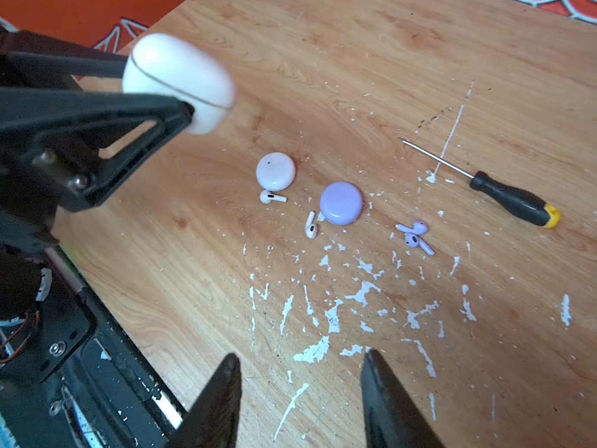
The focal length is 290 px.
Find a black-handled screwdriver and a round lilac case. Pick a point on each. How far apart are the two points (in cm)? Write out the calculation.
Black-handled screwdriver: pixel (525, 206), depth ≈ 30.9 cm
Round lilac case: pixel (343, 202), depth ≈ 33.3 cm
Offset across the image ≈ 19.0 cm
Depth offset = 33.3 - 30.9 = 2.4 cm
Distance = sqrt(offset across the image^2 + depth offset^2) = sqrt(19.0^2 + 2.4^2) = 19.2 cm
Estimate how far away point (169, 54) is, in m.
0.141
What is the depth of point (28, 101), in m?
0.127
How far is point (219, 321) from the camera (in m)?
0.308
